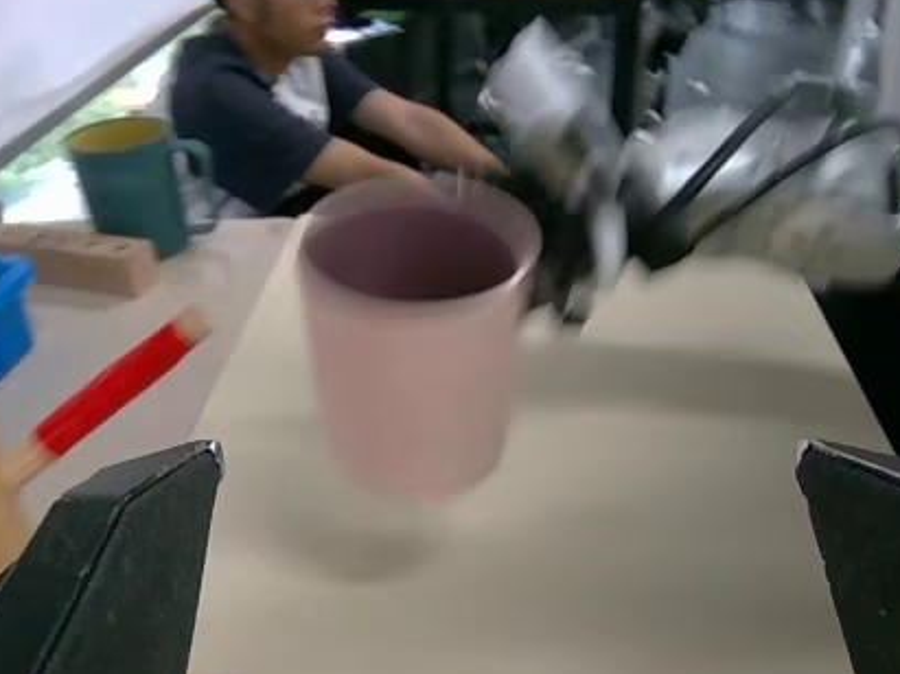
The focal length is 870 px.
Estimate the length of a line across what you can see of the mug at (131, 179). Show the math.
Actual span ≈ 10.7 cm
Edges: (109, 233), (157, 120)
Apparent span = √((157 - 109)² + (233 - 120)²) = 123 px
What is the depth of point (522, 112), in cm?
37.3
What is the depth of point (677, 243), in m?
0.38
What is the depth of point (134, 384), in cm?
21.1
